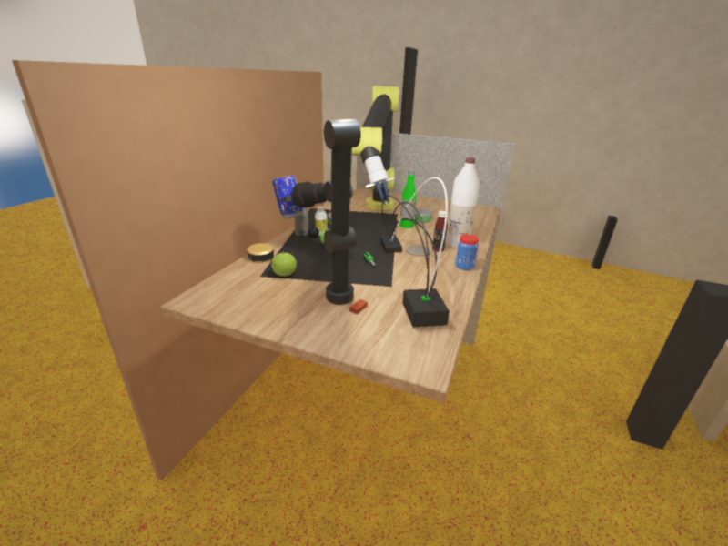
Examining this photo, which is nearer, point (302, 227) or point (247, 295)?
point (247, 295)

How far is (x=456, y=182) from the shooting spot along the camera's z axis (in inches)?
51.66

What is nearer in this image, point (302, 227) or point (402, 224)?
point (302, 227)

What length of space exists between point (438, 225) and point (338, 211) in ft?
1.679

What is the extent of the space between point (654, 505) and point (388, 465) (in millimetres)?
996

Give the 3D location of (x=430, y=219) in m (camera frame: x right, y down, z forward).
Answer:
(0.287, -0.229, 1.632)

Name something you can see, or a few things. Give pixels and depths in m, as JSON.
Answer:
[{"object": "bottle", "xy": [463, 203], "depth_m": 1.319}, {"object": "jar", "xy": [467, 252], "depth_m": 1.196}, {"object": "can", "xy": [260, 252], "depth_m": 1.219}]

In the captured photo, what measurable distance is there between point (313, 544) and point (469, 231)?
3.908ft

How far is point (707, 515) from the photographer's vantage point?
138.7 centimetres

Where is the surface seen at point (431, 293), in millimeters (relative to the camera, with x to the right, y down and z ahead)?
(179, 54, 1001)

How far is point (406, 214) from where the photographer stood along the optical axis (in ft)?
4.999

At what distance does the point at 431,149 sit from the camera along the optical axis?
73.02 inches

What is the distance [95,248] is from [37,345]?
5.265 ft

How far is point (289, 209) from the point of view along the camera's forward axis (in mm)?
1245

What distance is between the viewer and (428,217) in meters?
1.611

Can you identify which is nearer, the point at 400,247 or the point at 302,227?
the point at 400,247

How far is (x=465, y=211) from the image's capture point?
4.368 feet

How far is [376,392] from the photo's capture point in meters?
1.873
